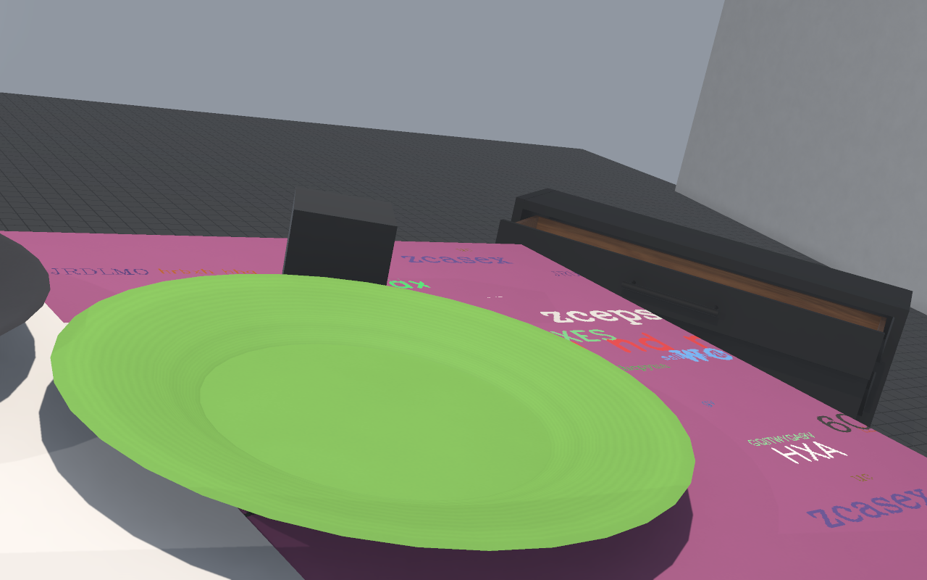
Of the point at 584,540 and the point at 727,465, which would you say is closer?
the point at 584,540

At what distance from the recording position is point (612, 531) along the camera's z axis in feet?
0.759

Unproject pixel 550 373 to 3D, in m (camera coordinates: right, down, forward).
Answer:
(0.027, 0.026, 0.330)

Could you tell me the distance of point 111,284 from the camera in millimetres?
358

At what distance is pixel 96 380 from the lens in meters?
0.255

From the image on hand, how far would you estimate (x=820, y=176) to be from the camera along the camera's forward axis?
453.1 centimetres

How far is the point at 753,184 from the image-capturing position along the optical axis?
4943 mm

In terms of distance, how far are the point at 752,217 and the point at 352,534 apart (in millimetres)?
4929

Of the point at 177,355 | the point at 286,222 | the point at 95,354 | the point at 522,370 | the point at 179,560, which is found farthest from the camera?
the point at 286,222

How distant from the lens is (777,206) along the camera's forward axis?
187.93 inches

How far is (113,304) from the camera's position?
0.989 feet

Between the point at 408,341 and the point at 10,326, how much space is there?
12.5 cm

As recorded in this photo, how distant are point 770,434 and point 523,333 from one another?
8.8 centimetres

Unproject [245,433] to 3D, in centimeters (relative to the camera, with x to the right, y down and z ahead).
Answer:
(-5.4, 3.5, 26.3)

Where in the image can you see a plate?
(372, 412)

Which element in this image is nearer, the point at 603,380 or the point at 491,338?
the point at 603,380

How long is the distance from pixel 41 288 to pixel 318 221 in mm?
102

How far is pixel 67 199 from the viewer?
3112 mm
